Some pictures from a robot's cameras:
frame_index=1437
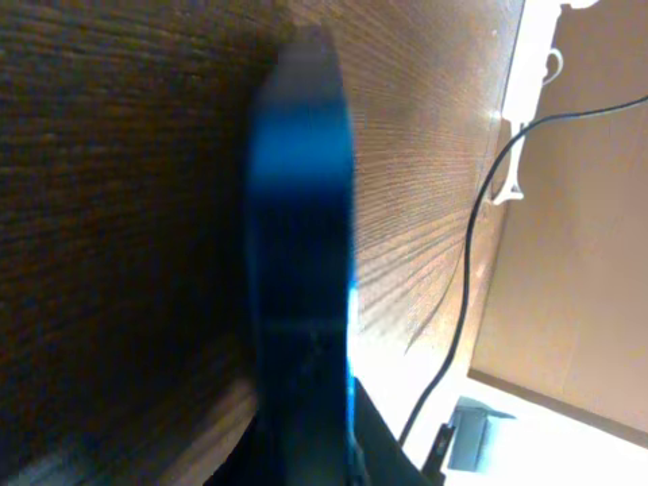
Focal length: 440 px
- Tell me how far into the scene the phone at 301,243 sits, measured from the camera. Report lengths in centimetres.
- 4.9 centimeters
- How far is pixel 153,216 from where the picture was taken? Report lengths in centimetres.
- 7.0 centimeters
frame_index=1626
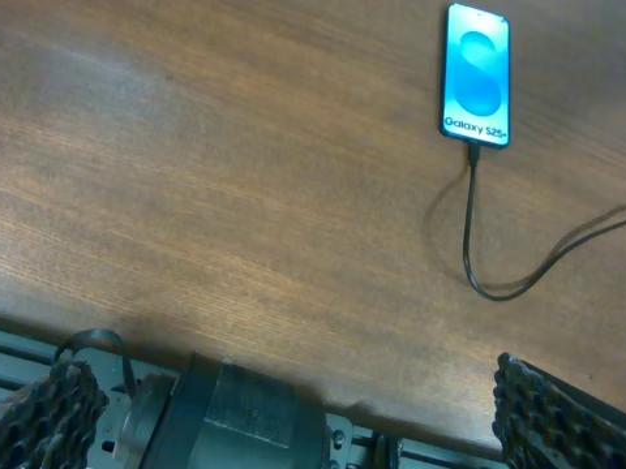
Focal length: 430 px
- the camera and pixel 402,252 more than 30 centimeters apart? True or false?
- true
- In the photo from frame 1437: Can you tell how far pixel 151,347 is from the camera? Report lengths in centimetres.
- 7.6 centimeters
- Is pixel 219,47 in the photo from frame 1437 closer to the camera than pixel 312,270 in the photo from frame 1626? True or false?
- true
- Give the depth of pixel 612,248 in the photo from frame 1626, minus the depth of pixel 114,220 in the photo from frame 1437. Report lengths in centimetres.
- 38.2 centimeters
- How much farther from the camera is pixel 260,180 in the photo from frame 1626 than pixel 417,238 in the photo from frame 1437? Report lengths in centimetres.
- 13.4 centimeters
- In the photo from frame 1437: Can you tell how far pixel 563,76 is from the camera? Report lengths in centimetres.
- 78.1 centimeters
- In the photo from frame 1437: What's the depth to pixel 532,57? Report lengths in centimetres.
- 39.5 centimeters
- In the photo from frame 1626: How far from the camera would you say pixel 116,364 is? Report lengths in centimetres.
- 27.6 centimeters
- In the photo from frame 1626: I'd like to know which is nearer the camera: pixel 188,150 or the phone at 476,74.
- pixel 188,150
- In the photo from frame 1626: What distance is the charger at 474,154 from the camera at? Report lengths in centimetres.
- 42.4 centimeters
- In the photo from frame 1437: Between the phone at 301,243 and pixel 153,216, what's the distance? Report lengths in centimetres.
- 3.2 centimeters
